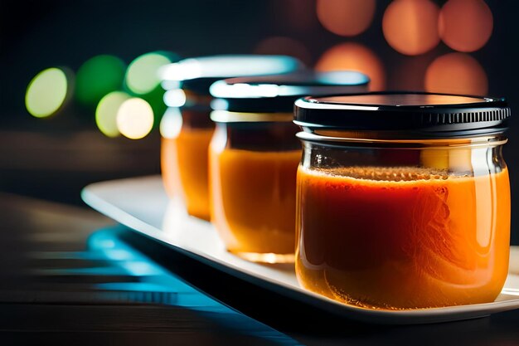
the glass jar near 403,200 range from camera - 16.8 in.
point 84,294 farther than point 427,192 by - 2.7 in.
lens-to-black metal lid near 404,114 distance - 16.8 in.
point 280,93 camera range - 20.6 in.
point 460,254 depth value - 17.1 in.
